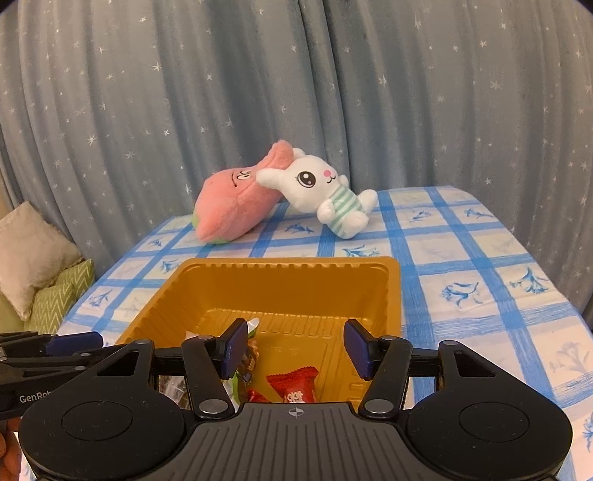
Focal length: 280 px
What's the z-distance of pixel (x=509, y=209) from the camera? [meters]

0.626

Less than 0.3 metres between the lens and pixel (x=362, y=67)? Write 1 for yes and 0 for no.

0

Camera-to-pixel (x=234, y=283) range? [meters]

0.337

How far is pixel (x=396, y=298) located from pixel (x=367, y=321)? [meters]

0.073

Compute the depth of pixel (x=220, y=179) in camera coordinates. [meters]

0.505

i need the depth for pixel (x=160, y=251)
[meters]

0.572

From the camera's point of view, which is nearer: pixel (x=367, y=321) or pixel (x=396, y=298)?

pixel (x=396, y=298)

